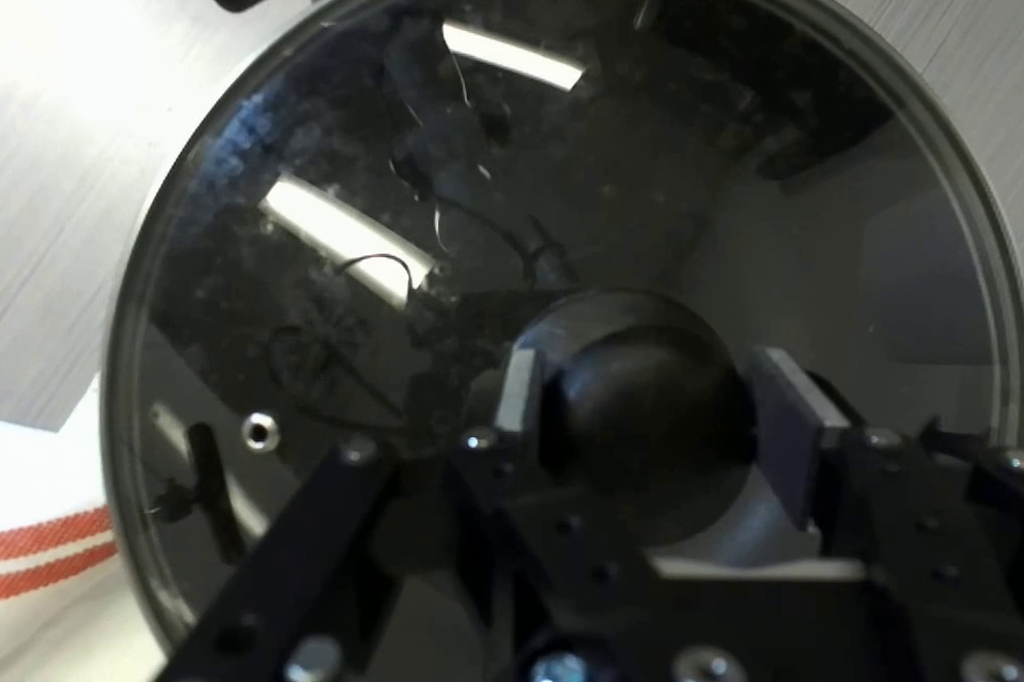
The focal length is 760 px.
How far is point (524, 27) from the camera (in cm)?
18.3
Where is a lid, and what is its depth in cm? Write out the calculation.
Location: (563, 117)
Opposite edges: (111, 340), (958, 141)
Span in the image = √((958 - 111)² + (340 - 141)²) = 870 px
Physical span ≈ 21.6 cm
Depth = focal length × physical span / span in the image = 760 × 21.6 / 870 = 18.9 cm
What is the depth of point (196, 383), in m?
0.180
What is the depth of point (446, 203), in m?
0.183
